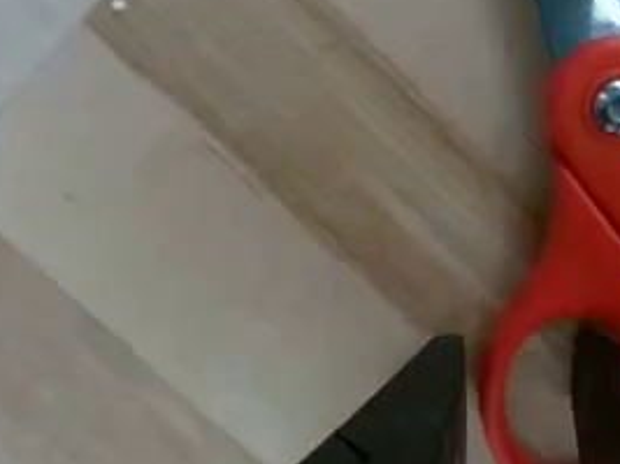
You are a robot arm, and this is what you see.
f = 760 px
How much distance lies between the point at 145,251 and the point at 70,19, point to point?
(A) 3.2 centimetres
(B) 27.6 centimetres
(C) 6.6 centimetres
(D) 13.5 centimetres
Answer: A
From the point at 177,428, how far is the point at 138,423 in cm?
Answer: 0.6 centimetres
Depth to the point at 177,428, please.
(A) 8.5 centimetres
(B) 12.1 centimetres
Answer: B
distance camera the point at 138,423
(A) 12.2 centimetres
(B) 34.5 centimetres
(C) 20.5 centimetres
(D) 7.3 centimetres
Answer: A
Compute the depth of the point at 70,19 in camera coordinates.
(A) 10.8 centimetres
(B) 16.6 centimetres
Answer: A
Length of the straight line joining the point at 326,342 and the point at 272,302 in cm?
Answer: 1.0 centimetres
